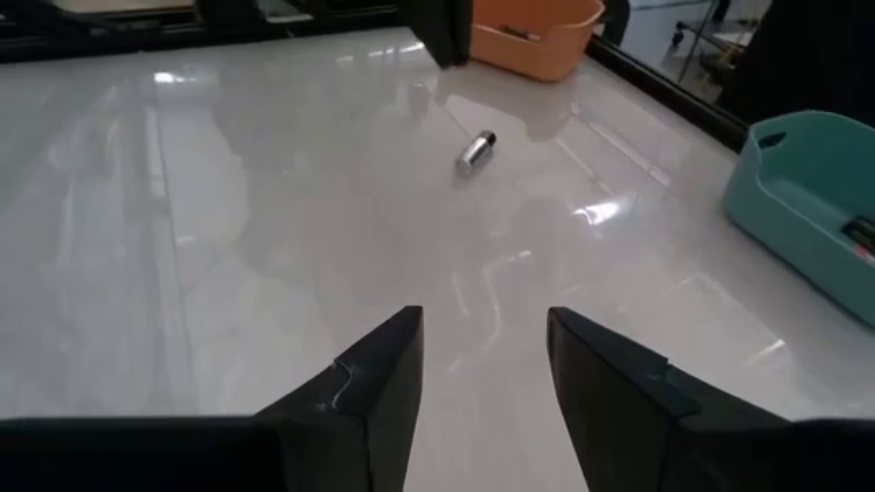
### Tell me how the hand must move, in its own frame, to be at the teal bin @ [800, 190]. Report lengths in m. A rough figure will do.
You'd move 0.27 m right, 0.02 m down and 0.24 m forward.

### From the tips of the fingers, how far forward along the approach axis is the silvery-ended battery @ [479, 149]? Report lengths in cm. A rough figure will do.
25 cm more.

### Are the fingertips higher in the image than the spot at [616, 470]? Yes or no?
Yes.

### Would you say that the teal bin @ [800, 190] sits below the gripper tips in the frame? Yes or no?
No.

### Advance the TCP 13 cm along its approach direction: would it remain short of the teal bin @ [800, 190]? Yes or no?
yes

